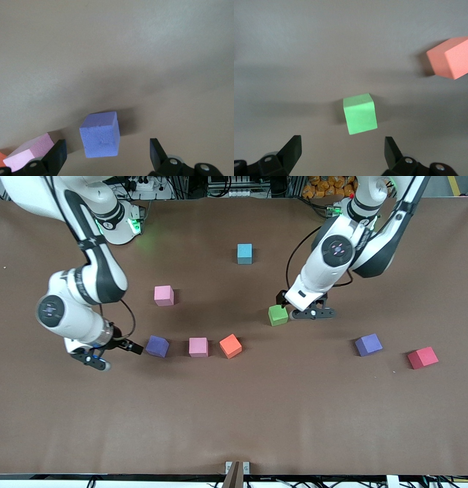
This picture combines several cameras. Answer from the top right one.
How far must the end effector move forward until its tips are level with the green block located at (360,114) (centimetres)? Approximately 11.7 centimetres.
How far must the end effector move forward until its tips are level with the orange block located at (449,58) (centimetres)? Approximately 9.7 centimetres.
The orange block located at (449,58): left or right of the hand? From what I can see, right.
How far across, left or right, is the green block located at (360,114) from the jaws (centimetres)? Best guess: 2.6 centimetres right.
